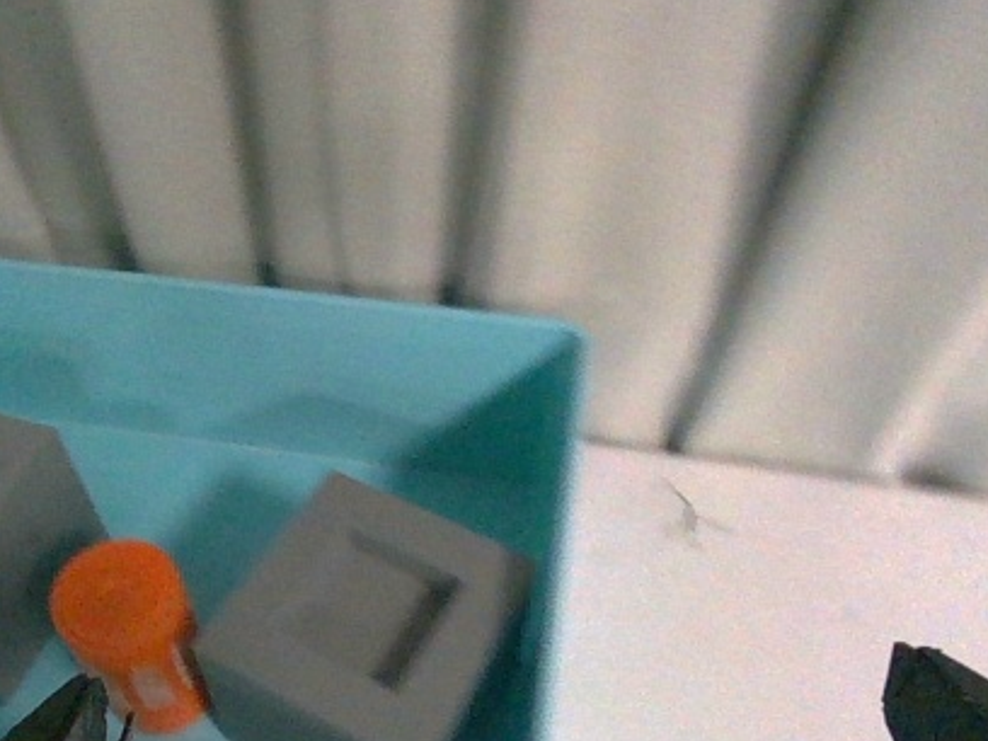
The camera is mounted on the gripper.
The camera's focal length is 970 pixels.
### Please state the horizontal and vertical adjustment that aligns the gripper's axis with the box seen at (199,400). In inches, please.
Move the gripper 3.8 in left and 5.4 in down.

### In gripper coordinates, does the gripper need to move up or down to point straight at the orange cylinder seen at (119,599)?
Go down.

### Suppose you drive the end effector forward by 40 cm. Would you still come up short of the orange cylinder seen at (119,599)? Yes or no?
no

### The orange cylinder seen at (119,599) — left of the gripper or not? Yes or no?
yes

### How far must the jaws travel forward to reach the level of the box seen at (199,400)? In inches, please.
Something like 13.6 in.

